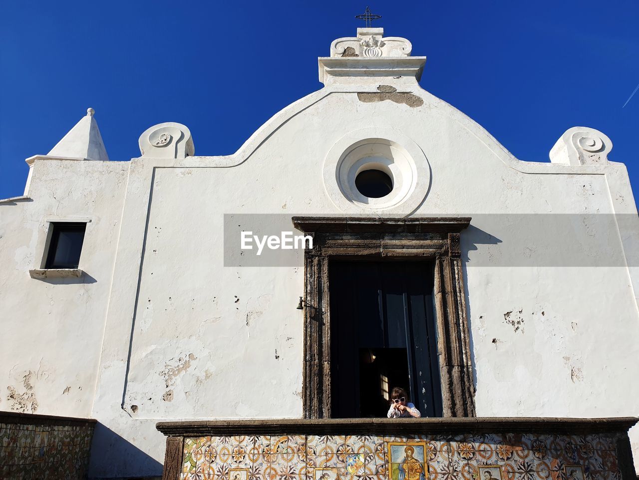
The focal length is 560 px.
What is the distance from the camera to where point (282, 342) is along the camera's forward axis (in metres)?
7.73

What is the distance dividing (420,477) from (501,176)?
17.6 feet

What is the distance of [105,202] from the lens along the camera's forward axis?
8734 mm

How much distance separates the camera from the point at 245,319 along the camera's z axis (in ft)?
25.8

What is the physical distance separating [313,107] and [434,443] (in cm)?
598

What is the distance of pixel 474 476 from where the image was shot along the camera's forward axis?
4996 mm

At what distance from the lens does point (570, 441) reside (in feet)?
16.9

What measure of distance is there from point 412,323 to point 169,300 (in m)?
3.50

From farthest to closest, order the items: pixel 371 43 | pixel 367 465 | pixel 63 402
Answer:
pixel 371 43 > pixel 63 402 > pixel 367 465

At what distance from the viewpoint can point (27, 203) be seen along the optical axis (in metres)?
8.76

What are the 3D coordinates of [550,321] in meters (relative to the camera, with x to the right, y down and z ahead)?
(3.27, 1.15, 7.91)

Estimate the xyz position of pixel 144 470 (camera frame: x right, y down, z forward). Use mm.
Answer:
(-2219, 2907, 7086)

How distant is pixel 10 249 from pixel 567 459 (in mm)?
7908

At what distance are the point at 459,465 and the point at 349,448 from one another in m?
0.99

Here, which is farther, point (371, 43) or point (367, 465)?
point (371, 43)

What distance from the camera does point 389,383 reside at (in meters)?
8.89

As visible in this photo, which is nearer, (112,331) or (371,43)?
(112,331)

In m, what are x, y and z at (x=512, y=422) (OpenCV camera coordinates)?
(1.77, 1.66, 5.11)

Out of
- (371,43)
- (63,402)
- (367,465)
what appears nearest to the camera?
(367,465)

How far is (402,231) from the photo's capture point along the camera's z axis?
834 centimetres

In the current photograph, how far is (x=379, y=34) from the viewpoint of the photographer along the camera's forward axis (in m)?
10.1

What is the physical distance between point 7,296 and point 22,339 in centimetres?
72
